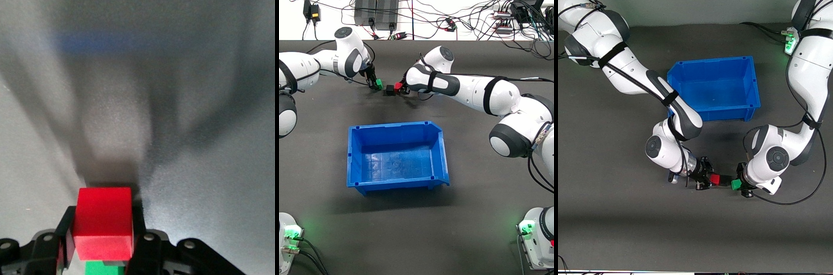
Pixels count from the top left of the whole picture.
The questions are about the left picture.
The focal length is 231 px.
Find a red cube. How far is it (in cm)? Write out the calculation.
Position in the image: (103, 221)
Edge pixels: (103, 187), (103, 260)
Apparent size = 260 - 187 = 73 px
Physical size ≈ 4.5 cm
Depth = focal length × physical size / apparent size = 231 × 4.5 / 73 = 14.2 cm
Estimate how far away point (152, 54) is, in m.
0.103
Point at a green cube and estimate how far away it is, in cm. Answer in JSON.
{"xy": [104, 273], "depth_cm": 17.9}
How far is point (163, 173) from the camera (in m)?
0.155
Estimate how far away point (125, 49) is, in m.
0.102
